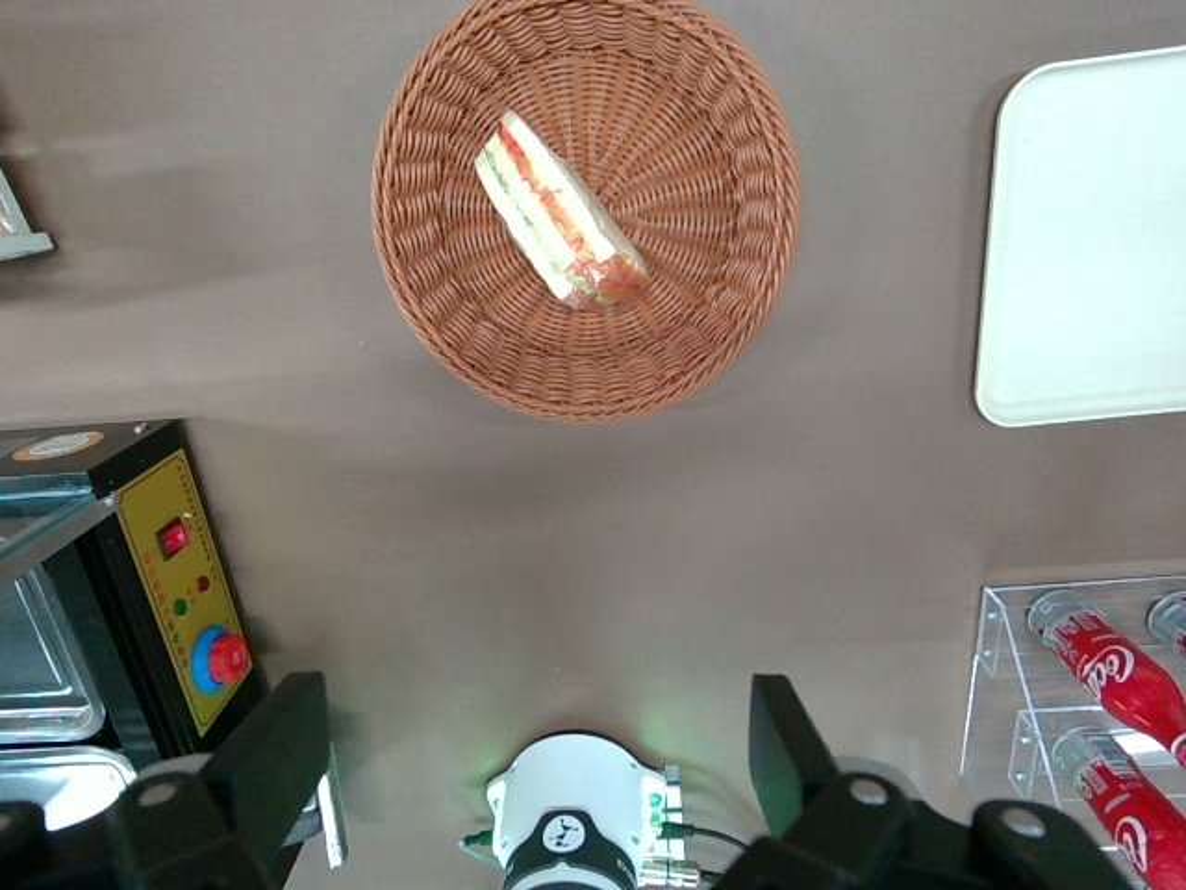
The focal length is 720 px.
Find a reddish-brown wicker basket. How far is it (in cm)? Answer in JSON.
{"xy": [721, 279], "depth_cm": 54.0}
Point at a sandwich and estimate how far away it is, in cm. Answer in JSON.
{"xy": [556, 214], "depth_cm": 44.7}
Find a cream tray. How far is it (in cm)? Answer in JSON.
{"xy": [1094, 241], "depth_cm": 53.8}
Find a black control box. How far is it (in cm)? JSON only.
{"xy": [176, 575], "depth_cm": 59.1}
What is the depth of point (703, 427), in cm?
60.6
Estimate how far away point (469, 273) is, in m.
0.551
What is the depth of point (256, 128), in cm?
52.8
